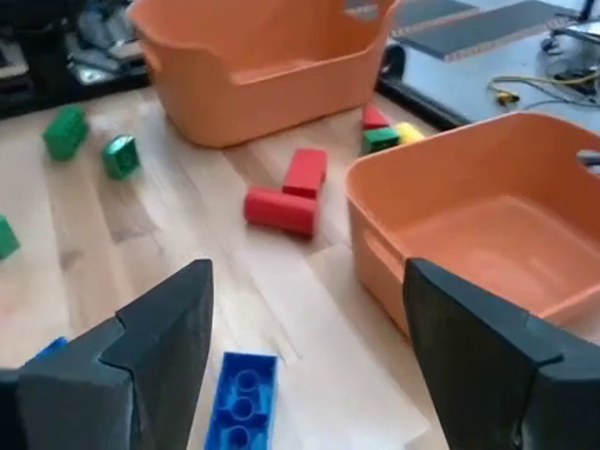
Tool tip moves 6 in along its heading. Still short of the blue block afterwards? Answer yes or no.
No

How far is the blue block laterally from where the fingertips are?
0.9 in left, roughly.

